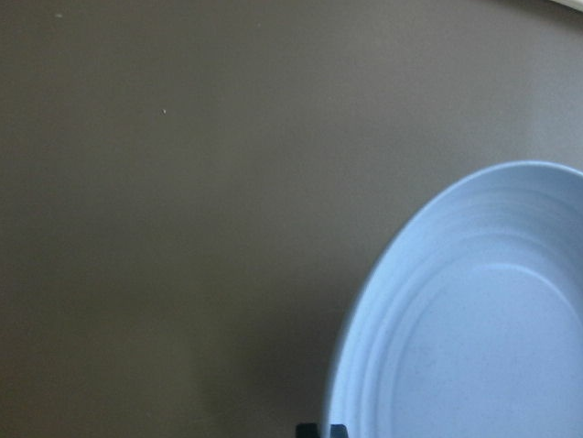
the surface at <42, 407> camera range = 8.0 inches
the surface at <333, 61> depth value = 10.4 inches
the surface at <91, 204> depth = 8.7 inches
farther object (the surface at <209, 251> | the surface at <349, 53>) = The surface at <349, 53>
the surface at <229, 82> distance from viewpoint = 9.7 inches
viewer distance to the surface at <560, 337> = 8.5 inches
